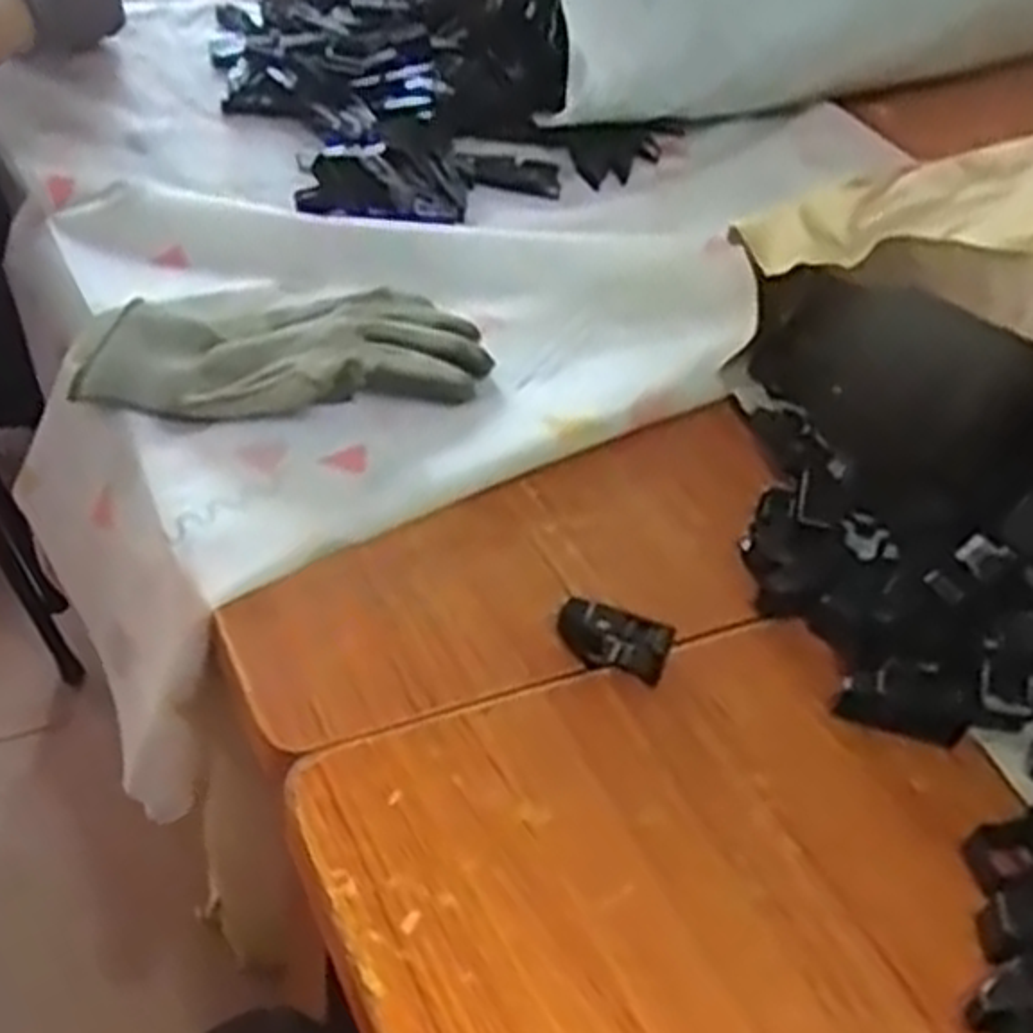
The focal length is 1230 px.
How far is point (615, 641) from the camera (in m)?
0.528
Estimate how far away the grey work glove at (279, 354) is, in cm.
67.6
